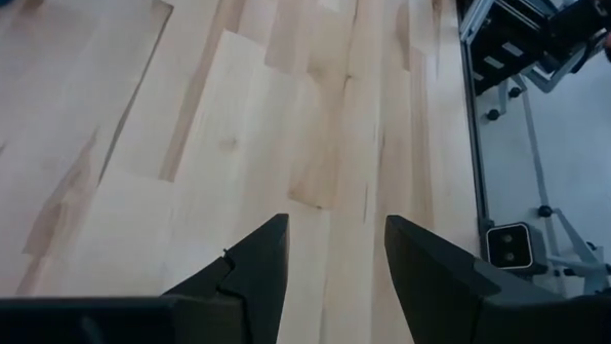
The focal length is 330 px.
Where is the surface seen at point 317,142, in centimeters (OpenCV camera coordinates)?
(1.1, -2.7, 30.7)

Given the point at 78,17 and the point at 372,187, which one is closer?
the point at 78,17

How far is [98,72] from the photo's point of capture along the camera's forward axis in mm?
240

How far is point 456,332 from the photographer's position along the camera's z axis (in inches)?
2.56

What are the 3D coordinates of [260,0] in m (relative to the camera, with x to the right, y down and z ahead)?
(-0.045, -0.174, 0.334)

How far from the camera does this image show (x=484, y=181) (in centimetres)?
40.0

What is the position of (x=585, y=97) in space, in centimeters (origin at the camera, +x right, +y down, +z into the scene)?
(229.2, -61.2, 266.2)

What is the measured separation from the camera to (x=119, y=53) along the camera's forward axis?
252 mm

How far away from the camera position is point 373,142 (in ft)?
1.112

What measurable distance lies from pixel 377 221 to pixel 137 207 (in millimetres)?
200

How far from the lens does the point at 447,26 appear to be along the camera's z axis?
48.2 centimetres

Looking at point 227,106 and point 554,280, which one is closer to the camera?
point 227,106

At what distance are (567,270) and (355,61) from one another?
1974 mm

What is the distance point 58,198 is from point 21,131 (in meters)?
0.049

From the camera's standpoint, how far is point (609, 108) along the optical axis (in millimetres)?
2804

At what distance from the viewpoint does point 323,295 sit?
261 mm

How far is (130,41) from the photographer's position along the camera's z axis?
0.258 metres

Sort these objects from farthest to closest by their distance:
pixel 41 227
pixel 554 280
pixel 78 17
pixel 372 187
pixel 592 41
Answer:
1. pixel 554 280
2. pixel 592 41
3. pixel 372 187
4. pixel 78 17
5. pixel 41 227

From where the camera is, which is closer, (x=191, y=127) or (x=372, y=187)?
(x=191, y=127)

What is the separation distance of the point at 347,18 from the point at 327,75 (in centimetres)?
9.4

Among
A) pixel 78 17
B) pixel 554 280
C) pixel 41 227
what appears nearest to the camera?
pixel 41 227

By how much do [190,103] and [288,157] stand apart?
0.091 meters

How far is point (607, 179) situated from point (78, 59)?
10.379 feet
